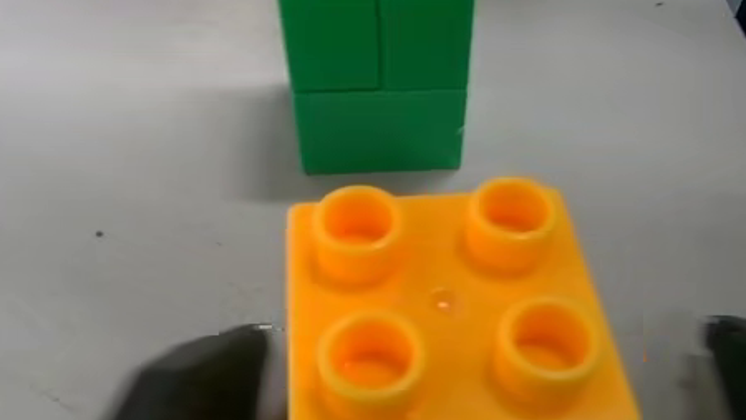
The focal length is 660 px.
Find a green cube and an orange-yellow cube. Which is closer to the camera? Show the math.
Green cube: pixel (370, 37), depth: about 10.4 cm
Orange-yellow cube: pixel (448, 367), depth: about 6.7 cm
Comparison: 6.7 < 10.4
Closer: orange-yellow cube
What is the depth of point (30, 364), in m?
0.097
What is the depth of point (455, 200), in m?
0.081
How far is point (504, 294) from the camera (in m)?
0.073
